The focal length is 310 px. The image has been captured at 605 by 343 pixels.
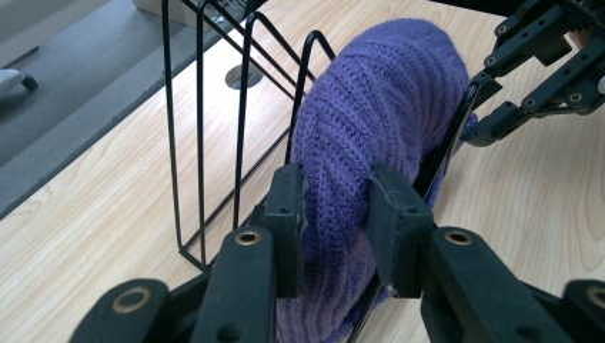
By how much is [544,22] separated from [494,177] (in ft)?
0.418

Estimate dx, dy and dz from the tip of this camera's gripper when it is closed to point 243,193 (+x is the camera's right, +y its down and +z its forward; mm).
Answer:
(-66, 13, 182)

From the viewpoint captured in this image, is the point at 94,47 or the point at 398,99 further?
the point at 94,47

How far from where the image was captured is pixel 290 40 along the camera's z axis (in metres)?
0.417

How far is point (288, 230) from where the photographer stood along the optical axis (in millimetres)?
73

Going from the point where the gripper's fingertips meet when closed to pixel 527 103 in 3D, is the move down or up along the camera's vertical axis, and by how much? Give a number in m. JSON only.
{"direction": "up", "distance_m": 0.051}

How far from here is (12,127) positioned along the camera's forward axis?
4.129 feet

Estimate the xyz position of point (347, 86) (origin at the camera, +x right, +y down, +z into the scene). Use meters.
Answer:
(0.014, -0.027, 0.098)

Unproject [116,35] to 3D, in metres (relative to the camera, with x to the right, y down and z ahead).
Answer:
(-0.943, -0.691, 1.553)

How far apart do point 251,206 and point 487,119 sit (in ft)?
0.662

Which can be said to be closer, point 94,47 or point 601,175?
point 601,175

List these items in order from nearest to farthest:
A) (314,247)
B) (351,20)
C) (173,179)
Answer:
1. (314,247)
2. (173,179)
3. (351,20)

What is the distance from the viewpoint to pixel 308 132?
9.8 centimetres

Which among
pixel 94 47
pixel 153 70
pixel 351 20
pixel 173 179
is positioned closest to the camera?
pixel 173 179

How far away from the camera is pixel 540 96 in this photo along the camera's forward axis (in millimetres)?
188

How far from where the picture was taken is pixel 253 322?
0.048m

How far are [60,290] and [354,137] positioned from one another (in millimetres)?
302

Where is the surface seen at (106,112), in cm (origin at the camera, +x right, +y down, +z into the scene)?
(-79.8, -24.2, 124.9)

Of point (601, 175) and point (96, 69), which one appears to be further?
point (96, 69)

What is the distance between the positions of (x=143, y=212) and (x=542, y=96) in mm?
330

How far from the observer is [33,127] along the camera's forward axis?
4.083ft

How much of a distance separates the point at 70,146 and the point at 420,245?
142.8 centimetres

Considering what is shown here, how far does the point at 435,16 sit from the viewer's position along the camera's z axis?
1.356ft

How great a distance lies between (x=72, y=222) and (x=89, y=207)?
0.019 meters

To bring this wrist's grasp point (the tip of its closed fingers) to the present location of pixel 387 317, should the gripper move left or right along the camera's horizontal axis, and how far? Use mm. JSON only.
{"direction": "right", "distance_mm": 52}

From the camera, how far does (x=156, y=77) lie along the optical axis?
132.9 cm

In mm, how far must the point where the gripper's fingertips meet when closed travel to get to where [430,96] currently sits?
53
